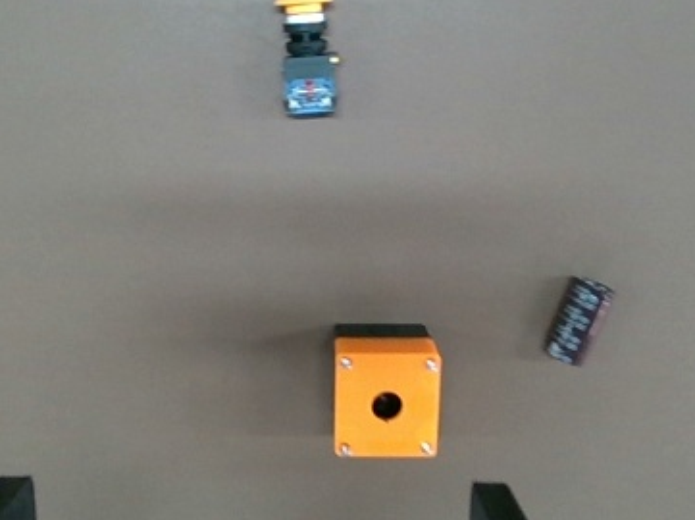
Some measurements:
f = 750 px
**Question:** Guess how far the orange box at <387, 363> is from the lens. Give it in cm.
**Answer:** 51.5 cm

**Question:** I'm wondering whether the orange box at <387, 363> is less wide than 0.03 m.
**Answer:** no

